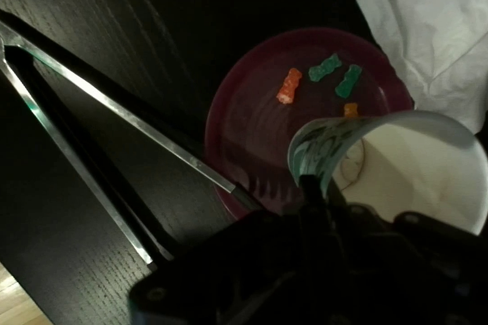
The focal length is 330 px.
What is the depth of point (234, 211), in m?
0.277
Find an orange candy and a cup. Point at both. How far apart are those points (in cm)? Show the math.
Orange candy: pixel (285, 95), depth ≈ 27.8 cm
Cup: pixel (424, 175), depth ≈ 20.2 cm
Gap in the image plane ≈ 10.1 cm
Depth gap = 27.8 - 20.2 = 7.6 cm
Straight-line distance = √(gap in the image plane² + depth gap²) = √(10.1² + 7.6²) = 12.6 cm
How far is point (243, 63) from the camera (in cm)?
26.0
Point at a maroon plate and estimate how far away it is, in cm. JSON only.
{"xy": [253, 124], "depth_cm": 28.6}
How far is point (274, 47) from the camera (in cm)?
26.6
